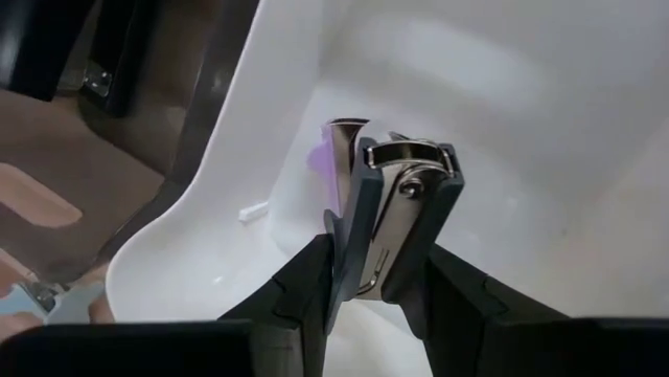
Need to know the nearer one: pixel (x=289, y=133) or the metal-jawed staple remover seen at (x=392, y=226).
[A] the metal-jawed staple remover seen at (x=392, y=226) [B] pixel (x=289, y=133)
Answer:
A
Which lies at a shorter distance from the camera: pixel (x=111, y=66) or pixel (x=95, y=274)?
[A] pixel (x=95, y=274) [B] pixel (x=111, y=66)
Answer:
A
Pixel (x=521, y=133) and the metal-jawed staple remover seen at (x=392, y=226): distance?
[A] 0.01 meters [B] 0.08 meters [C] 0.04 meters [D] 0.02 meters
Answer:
B
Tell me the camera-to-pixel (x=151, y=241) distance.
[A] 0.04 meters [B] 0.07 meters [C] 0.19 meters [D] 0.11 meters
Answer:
D
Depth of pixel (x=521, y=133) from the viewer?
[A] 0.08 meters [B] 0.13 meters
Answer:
B
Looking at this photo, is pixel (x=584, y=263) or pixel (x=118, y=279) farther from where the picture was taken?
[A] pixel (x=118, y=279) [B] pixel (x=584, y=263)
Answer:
B
